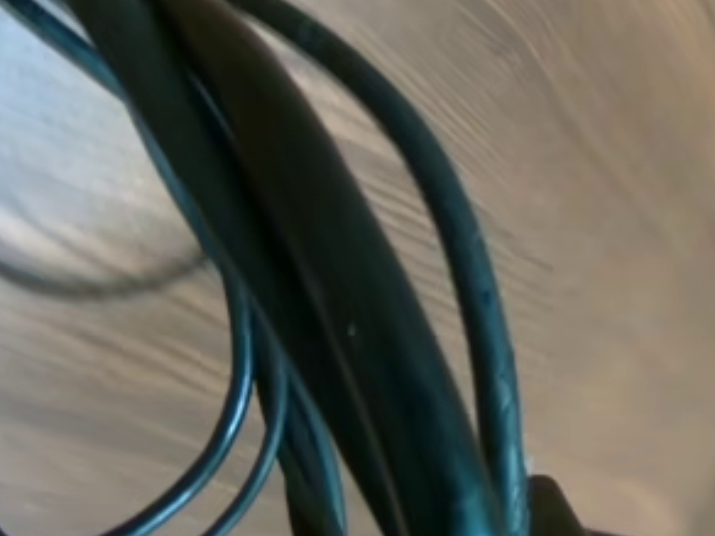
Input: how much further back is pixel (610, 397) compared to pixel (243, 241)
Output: 0.624 m
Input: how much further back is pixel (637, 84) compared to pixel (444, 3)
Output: 0.137 m
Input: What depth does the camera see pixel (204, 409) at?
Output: 0.430 m
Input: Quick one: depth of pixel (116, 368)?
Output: 0.394 m
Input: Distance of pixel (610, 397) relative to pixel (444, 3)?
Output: 0.408 m
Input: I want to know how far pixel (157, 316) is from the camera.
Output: 0.398 m
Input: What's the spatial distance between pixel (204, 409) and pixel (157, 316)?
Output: 0.061 m
